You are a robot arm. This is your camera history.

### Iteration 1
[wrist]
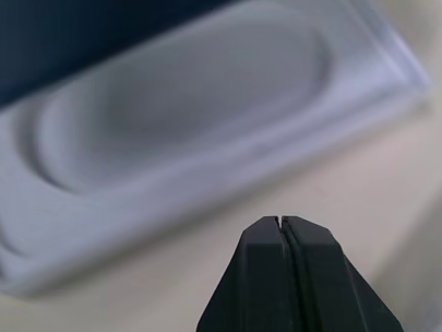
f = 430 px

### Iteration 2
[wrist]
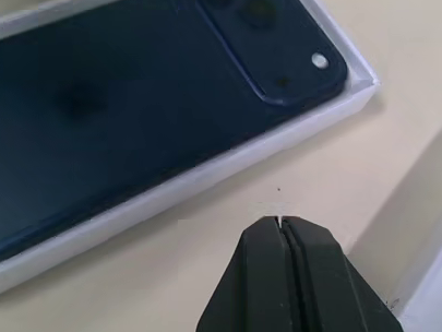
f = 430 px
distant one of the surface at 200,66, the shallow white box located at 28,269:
the surface at 200,66
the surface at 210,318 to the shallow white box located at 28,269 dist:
10 cm
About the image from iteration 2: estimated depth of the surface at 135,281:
15 cm
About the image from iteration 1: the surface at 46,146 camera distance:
17 cm
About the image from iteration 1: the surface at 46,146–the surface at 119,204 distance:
4 cm
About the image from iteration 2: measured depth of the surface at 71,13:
18 cm
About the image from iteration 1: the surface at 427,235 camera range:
17 cm
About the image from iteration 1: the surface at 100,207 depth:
16 cm
